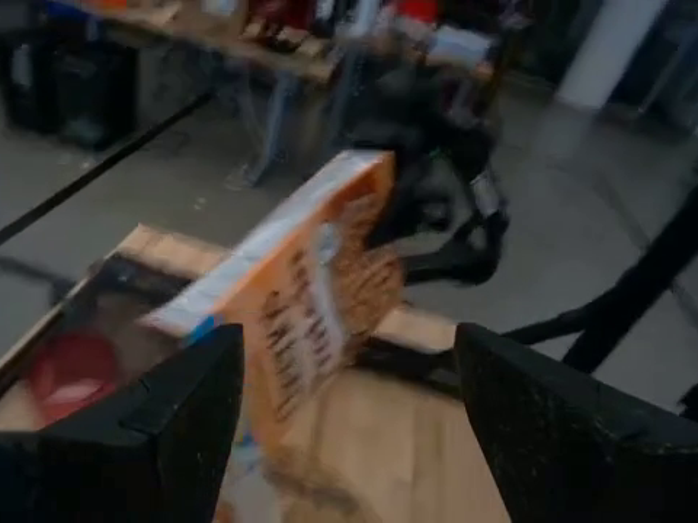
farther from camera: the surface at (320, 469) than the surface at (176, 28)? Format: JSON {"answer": false}
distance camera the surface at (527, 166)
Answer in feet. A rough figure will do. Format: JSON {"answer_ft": 15}
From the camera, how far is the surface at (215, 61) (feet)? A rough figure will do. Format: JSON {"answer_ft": 13}
